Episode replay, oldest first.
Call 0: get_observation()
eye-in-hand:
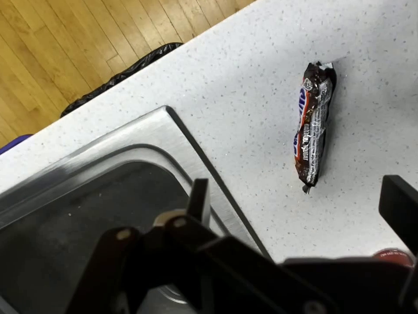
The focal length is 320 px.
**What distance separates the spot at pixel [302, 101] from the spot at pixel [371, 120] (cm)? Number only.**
8

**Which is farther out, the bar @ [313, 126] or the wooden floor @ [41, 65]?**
wooden floor

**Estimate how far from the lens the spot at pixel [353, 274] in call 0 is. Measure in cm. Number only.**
9

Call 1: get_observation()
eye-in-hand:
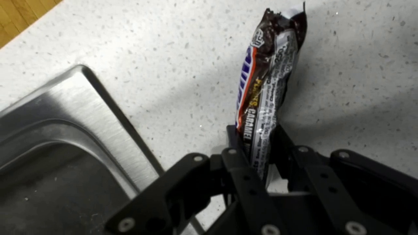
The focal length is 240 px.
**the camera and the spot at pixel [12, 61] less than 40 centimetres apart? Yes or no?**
yes

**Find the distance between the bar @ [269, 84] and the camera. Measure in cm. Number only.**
14

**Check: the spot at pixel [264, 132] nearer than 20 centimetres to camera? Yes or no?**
yes

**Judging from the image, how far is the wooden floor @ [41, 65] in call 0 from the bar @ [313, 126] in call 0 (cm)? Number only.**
131

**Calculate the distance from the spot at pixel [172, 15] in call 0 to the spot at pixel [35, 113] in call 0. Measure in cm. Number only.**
73

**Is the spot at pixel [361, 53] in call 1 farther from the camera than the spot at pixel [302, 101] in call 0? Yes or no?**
no

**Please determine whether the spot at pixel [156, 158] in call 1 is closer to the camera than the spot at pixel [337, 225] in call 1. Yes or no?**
no

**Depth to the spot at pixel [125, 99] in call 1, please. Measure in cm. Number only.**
20

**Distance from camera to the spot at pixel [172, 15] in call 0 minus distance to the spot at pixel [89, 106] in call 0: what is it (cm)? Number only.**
79

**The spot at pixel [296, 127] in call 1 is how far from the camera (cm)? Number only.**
19

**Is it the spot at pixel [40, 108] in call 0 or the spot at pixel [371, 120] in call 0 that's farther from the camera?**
spot at pixel [40, 108] in call 0

